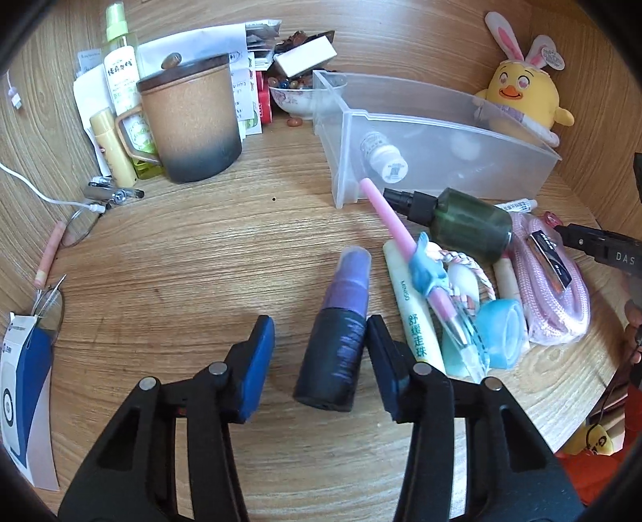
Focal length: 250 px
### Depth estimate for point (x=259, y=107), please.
approximately 24.7cm

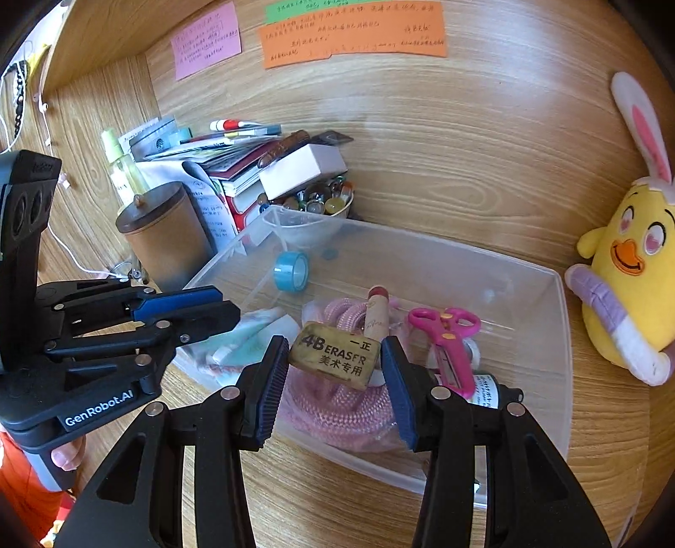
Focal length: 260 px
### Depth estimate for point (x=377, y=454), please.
approximately 14.5cm

